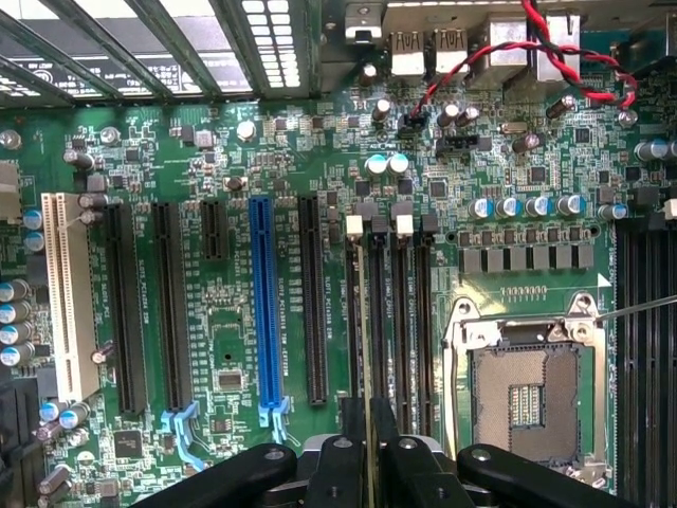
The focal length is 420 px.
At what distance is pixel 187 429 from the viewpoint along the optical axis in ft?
0.583

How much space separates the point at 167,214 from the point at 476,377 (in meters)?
0.155

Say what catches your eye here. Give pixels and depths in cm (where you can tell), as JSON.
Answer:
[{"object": "open CPU socket", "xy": [524, 392], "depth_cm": 19.1}, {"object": "ram", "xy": [368, 418]}]

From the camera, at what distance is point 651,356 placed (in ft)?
0.627

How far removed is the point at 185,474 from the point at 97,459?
40mm

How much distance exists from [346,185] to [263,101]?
0.051m

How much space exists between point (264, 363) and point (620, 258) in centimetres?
16.9

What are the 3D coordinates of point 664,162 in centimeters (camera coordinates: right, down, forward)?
(15.0, -4.4, 18.8)

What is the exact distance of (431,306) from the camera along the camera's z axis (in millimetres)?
188

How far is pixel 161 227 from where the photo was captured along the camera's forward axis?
17.9cm

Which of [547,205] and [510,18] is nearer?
[510,18]

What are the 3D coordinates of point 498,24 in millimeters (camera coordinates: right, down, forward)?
(60, -88, 155)

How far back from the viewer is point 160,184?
181 millimetres

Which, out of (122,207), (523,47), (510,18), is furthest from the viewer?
(122,207)

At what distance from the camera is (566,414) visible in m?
0.192

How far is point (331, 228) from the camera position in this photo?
185 mm

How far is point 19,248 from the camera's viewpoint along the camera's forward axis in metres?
0.180

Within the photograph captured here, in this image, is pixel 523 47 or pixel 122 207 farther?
pixel 122 207
